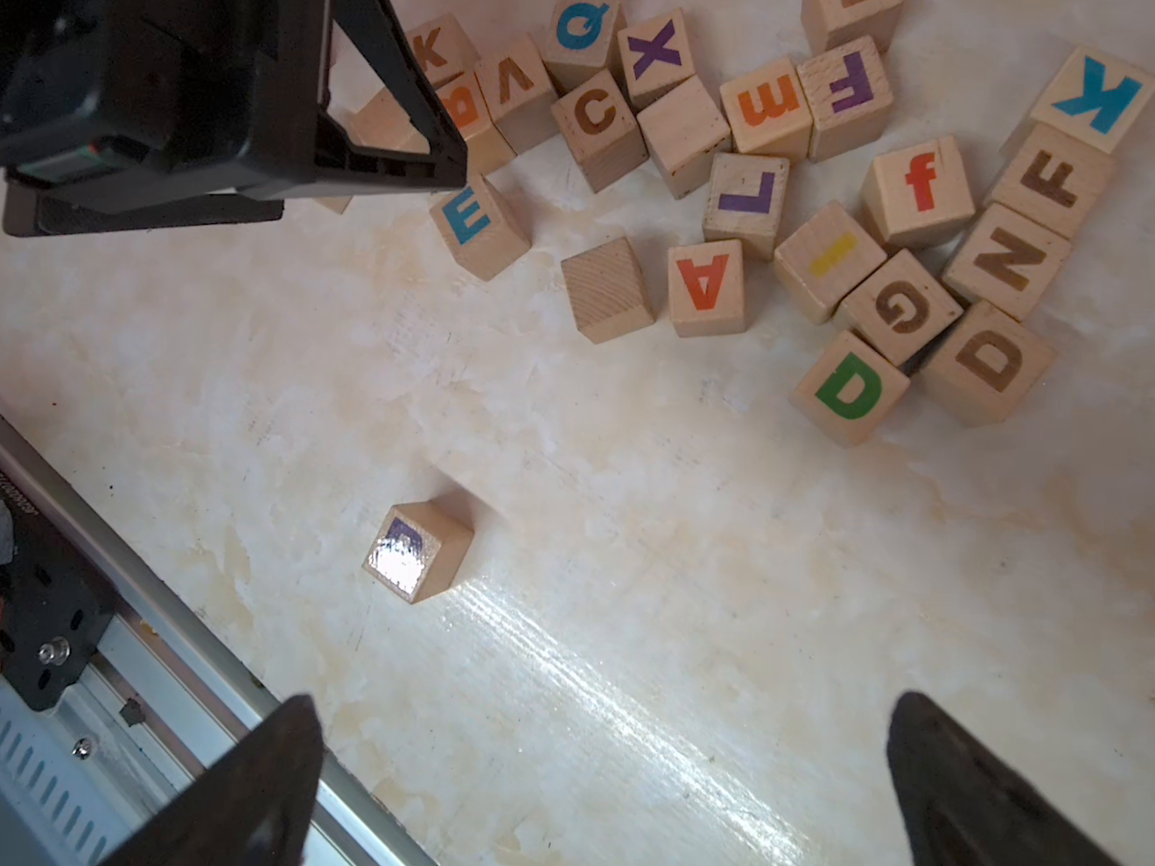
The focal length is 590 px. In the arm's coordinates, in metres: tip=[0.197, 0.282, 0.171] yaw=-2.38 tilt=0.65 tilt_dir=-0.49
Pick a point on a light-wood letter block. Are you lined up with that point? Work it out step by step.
Light-wood letter block: at (989, 364)
Where the gripper would land if lowered vertically: (687, 591)
Offset right in the image ≈ 0.108 m
Offset up in the image ≈ 0.079 m
Image right, in the arm's axes = (cos(yaw), sin(yaw)) = (cos(-2.38), sin(-2.38)) = (-0.724, -0.690)
Image up, in the arm's axes = (-sin(yaw), cos(yaw)) = (0.690, -0.724)
Move = offset right × image right + offset up × image up = 0.108 × (-0.724, -0.690) + 0.079 × (0.690, -0.724) = (-0.024, -0.132) m
Goal = tip + move = (0.197, 0.282) + (-0.024, -0.132) = (0.173, 0.150) m
Distance to move = √((-0.024)² + (-0.132)²) = 0.134 m
Lined up (within 0.02 m)? 0.134 ≥ 0.02, so no
